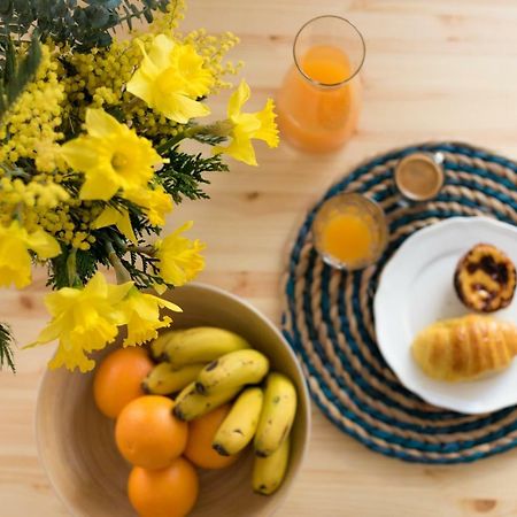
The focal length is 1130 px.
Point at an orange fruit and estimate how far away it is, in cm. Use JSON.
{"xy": [120, 379], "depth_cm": 117.2}
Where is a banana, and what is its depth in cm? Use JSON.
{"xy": [201, 345], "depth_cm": 116.3}
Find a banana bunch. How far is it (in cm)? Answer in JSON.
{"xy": [224, 383], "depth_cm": 113.4}
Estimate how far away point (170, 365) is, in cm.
117.8
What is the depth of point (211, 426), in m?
1.163
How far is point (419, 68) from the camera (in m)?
1.328
